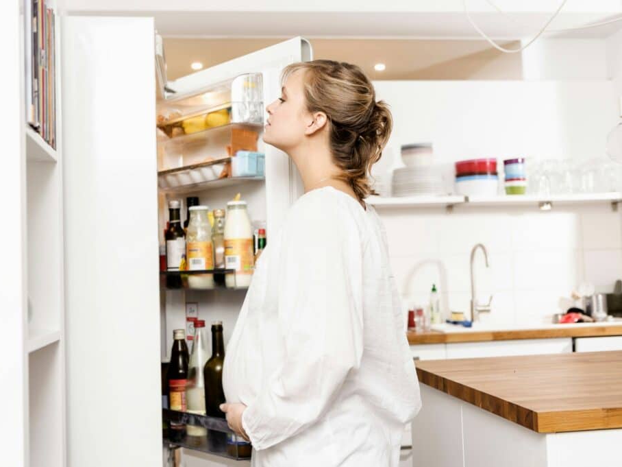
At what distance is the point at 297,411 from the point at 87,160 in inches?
30.8

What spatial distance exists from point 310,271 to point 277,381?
0.21 metres

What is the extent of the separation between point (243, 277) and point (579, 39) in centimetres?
313

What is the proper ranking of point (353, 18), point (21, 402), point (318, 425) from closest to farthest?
point (21, 402) → point (318, 425) → point (353, 18)

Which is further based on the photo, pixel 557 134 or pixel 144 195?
pixel 557 134

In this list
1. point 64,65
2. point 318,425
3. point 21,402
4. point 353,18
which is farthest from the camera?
point 353,18

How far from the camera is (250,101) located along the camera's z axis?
1.96 meters

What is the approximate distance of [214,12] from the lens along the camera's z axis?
11.4 feet

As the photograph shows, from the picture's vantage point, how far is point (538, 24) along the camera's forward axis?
3.78m

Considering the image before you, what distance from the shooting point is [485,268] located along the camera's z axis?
401 cm

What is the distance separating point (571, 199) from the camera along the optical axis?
3874 millimetres

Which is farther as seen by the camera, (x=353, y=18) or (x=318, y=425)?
(x=353, y=18)

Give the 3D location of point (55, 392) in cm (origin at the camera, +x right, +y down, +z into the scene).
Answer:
(-55, 34, 153)

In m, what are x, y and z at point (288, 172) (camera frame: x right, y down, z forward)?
(-0.06, -0.16, 1.90)

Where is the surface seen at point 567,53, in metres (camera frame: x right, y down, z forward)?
(1.51, -1.06, 4.21)

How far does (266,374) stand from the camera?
140 cm

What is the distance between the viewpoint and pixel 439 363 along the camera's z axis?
2347mm

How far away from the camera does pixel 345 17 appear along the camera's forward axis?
3.61m

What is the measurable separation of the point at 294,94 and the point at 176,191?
0.84 metres

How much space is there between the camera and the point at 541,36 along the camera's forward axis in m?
4.12

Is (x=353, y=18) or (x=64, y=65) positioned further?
(x=353, y=18)

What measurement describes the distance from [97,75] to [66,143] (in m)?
0.18

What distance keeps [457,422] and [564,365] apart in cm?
41
